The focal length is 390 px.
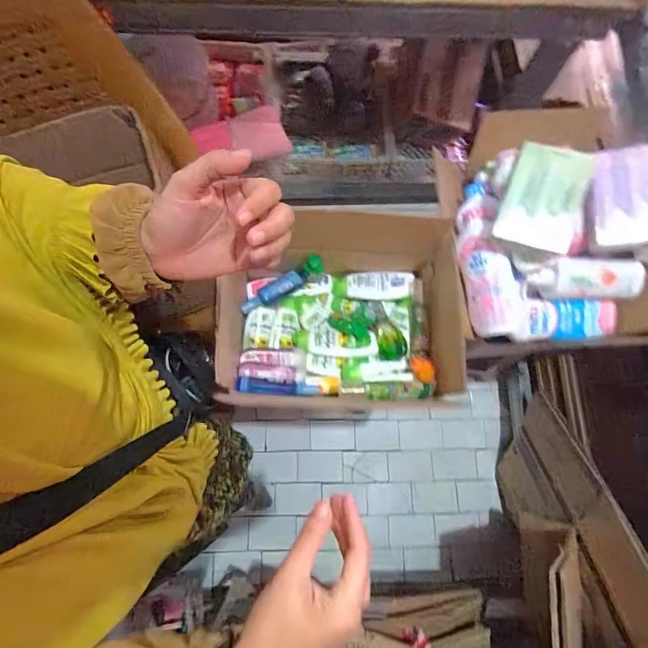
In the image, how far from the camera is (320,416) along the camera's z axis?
1315mm

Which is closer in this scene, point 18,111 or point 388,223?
point 388,223

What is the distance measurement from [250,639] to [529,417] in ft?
3.713

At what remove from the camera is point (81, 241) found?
0.307 metres

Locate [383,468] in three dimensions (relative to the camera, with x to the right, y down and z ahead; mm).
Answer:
(194, 475, 1272)

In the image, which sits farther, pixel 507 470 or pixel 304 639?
pixel 507 470

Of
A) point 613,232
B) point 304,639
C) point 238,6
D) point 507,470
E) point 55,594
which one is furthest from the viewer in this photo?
point 507,470

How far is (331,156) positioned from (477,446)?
1079 millimetres

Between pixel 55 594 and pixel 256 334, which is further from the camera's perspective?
pixel 256 334

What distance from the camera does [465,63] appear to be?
1036 millimetres

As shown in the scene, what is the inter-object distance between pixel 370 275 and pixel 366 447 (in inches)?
27.10

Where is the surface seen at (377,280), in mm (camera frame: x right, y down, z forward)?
(113, -90, 806)

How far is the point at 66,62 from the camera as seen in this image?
726 mm

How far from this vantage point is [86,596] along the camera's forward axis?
0.266m

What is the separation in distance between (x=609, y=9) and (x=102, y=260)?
1.017 meters

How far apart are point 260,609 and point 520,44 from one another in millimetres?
1105

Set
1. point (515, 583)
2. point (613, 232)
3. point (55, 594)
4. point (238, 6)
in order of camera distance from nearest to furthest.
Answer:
point (55, 594)
point (613, 232)
point (238, 6)
point (515, 583)

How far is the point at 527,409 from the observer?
1179 mm

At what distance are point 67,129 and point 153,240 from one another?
678 millimetres

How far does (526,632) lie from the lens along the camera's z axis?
949 millimetres

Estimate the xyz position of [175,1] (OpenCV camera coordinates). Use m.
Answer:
(-0.269, -0.583, 0.691)

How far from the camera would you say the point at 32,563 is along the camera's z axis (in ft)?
0.733

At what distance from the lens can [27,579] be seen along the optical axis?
0.726 ft
